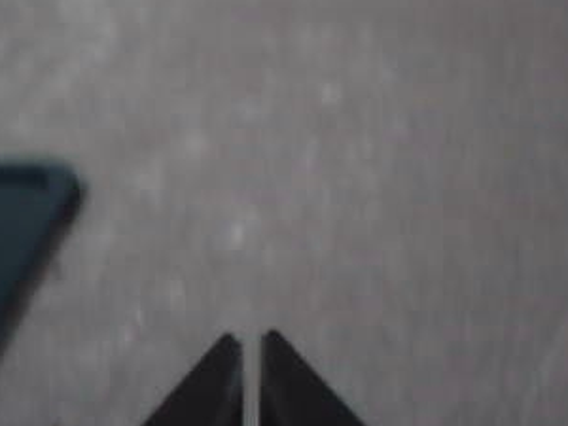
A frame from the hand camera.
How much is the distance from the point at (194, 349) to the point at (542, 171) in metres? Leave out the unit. 0.182
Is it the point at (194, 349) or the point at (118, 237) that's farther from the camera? point at (118, 237)
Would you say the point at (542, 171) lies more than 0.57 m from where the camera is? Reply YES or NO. NO
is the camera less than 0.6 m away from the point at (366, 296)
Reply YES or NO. YES
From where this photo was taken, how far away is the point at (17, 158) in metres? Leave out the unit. 0.411
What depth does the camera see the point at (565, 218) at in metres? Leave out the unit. 0.355
